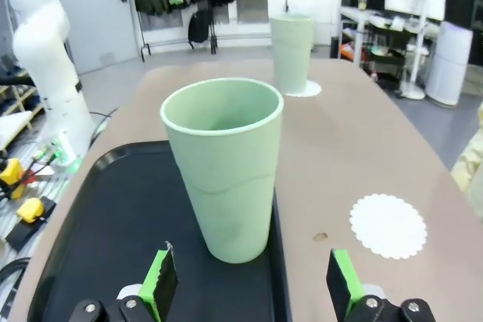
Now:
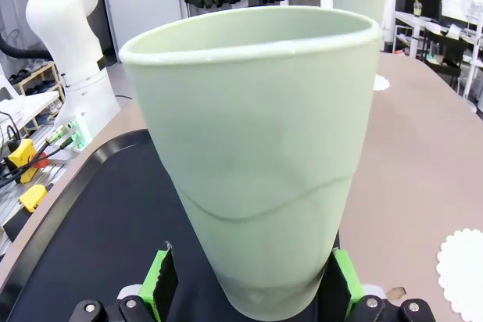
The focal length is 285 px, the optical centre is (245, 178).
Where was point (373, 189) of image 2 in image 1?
[303, 172]
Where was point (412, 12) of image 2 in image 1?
[357, 6]
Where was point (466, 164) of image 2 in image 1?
[379, 148]
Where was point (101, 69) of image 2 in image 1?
[78, 91]
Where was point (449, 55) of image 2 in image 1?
[394, 45]
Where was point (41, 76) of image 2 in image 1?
[3, 95]
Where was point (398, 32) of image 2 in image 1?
[344, 26]
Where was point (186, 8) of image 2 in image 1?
[137, 17]
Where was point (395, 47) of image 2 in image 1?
[342, 41]
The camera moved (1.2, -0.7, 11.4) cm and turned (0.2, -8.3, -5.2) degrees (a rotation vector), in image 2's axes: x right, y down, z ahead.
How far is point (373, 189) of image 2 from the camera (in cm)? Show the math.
Same point in image 1: (303, 172)
Lens distortion: too large to triangulate
Estimated depth ≈ 24.7 cm
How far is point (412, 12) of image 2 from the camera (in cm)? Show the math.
Same point in image 1: (357, 6)
Lens distortion: too large to triangulate
Estimated depth ≈ 284.8 cm
